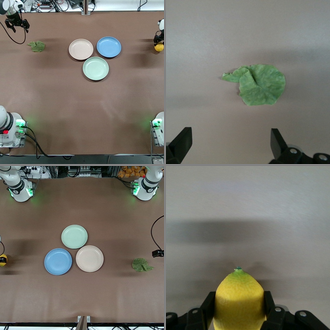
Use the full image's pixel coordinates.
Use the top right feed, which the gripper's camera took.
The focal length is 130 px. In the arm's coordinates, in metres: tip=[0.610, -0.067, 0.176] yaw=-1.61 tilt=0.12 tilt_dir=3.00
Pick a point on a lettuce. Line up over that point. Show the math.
Lettuce: at (259, 84)
Where the gripper would land: (236, 95)
Gap right in the image ~ 0.056 m
Gap up in the image ~ 0.027 m
Image right, in the arm's axes = (cos(yaw), sin(yaw)) = (cos(-1.61), sin(-1.61)) = (-0.039, -0.999)
Image up, in the arm's axes = (-sin(yaw), cos(yaw)) = (0.999, -0.039)
Move = gap right * image right + gap up * image up = 0.056 * (-0.039, -0.999) + 0.027 * (0.999, -0.039) = (0.025, -0.057) m
Target = tip + move = (0.610, -0.067) + (0.025, -0.057) = (0.635, -0.124) m
Distance to move = sqrt(0.025**2 + (-0.057)**2) = 0.062 m
Lined up before moving (within 0.02 m)? 0.062 >= 0.02, so no
